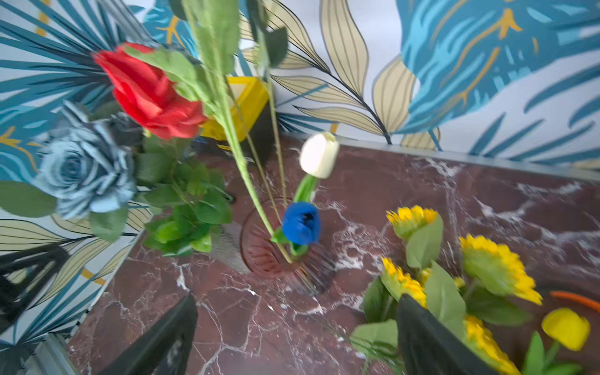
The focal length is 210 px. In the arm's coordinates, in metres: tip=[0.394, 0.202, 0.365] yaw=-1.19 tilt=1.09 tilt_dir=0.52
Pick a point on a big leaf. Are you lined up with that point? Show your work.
Big leaf: at (447, 306)
Going straight down, the gripper lands at: (347, 332)
Gap right in the image ~ 0.142 m
Gap up in the image ~ 0.025 m
Image right, in the arm's axes = (cos(yaw), sin(yaw)) = (cos(-1.19), sin(-1.19)) = (0.372, -0.928)
Image up, in the arm's axes = (-sin(yaw), cos(yaw)) = (0.928, 0.372)
Move = gap right * image right + gap up * image up = 0.142 * (0.372, -0.928) + 0.025 * (0.928, 0.372) = (0.076, -0.122) m
New position = tip + move = (0.394, 0.202) + (0.076, -0.122) = (0.470, 0.080) m
Distance to move = sqrt(0.076**2 + (-0.122)**2) = 0.144 m
Lined up (within 0.02 m)? 0.144 >= 0.02, so no
